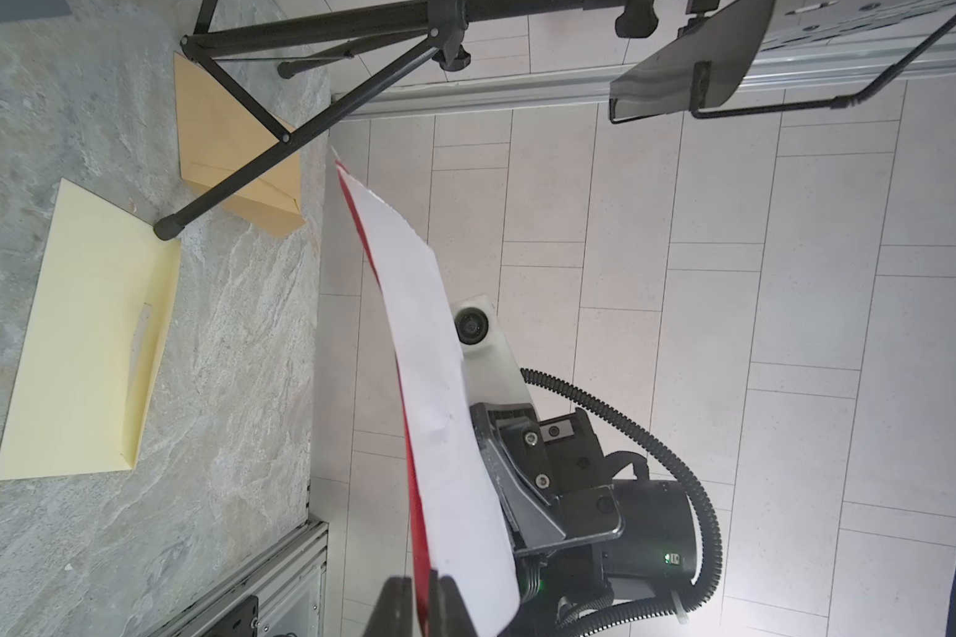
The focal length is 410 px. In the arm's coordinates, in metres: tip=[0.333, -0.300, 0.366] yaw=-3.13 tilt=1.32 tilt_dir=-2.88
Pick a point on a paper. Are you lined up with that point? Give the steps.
Paper: pixel (104, 299)
Spot straight below the gripper: left of the picture
Gap right in the picture ~ 0.200 m
Gap up in the picture ~ 0.038 m
Picture right, in the arm's axes = (cos(yaw), sin(yaw)) = (cos(-3.13), sin(-3.13)) = (-1.000, -0.012)
Picture up, in the arm's axes = (-sin(yaw), cos(yaw)) = (0.012, -1.000)
Move = gap right * picture right + gap up * picture up = 0.200 * (-1.000, -0.012) + 0.038 * (0.012, -1.000) = (-0.200, -0.040) m
New position = tip + move = (0.333, -0.300) + (-0.200, -0.040) = (0.133, -0.340) m
Length of the move = sqrt((-0.200)**2 + (-0.040)**2) = 0.204 m
Lined up (within 0.02 m)? 0.204 >= 0.02, so no
